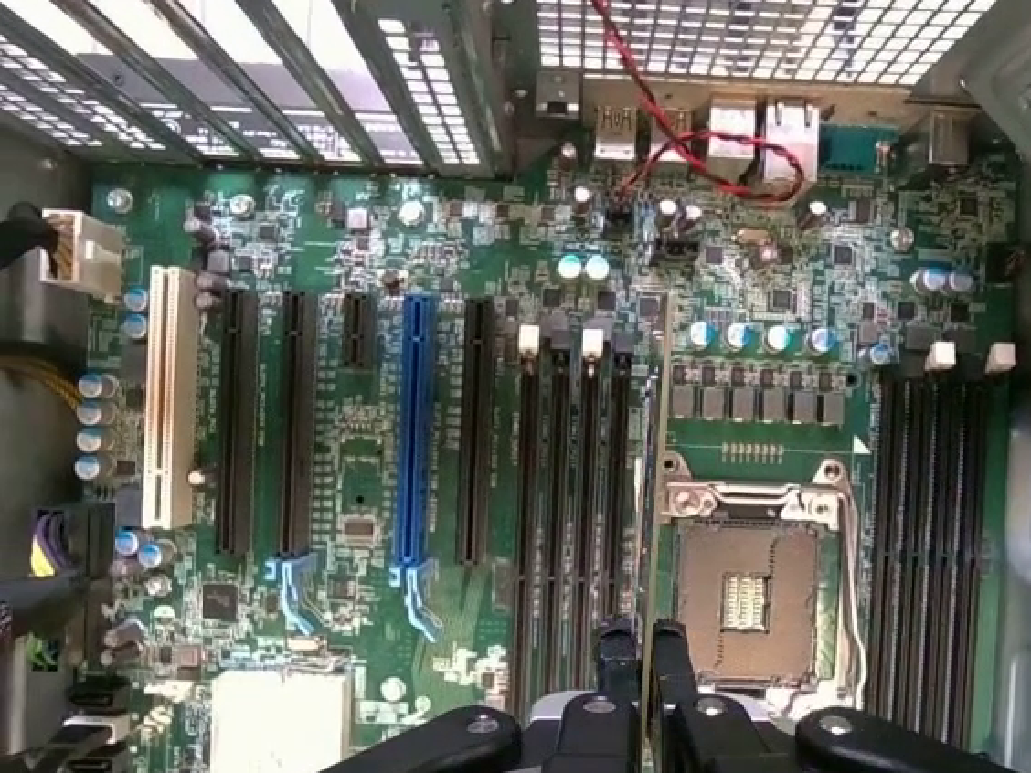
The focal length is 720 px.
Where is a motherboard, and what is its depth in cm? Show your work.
Location: (414, 428)
Edge pixels: (89, 491), (1004, 440)
Size in the image = sqrt((1004 - 89)^2 + (491 - 440)^2) = 916 px
Real size ≈ 31.6 cm
Distance from the camera = focal length * real size / size in the image = 720 * 31.6 / 916 = 24.8 cm
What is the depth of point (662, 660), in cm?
13.6
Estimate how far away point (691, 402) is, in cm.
24.2
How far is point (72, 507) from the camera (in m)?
0.23
